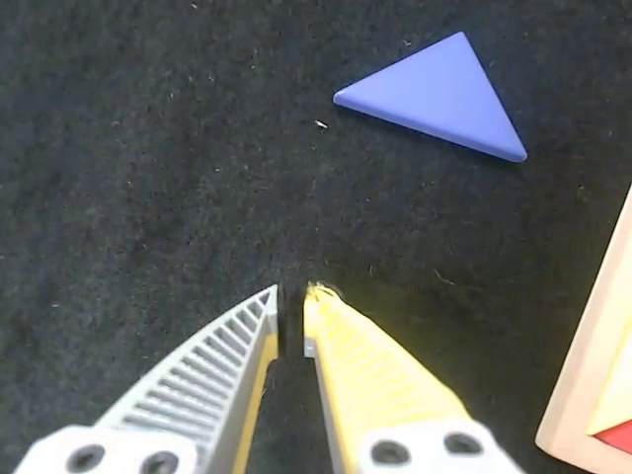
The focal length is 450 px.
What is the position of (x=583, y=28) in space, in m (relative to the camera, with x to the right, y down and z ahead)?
(0.096, -0.070, 0.154)

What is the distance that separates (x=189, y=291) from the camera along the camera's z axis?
0.15 m

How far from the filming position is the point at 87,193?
150 millimetres

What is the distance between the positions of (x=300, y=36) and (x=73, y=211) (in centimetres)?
9.6

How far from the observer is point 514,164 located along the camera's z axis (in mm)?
152

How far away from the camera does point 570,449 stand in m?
0.14

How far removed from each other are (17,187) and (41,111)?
27 millimetres

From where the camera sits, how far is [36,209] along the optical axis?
0.492ft

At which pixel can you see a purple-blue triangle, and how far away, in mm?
(439,97), 144 mm

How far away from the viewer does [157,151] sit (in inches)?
5.94

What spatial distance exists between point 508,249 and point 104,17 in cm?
15.7

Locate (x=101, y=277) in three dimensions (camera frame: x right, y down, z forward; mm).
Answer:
(-67, 15, 149)

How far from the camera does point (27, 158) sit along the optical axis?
151mm

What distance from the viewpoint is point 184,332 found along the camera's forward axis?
0.15m

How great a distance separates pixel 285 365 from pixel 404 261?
0.172 ft
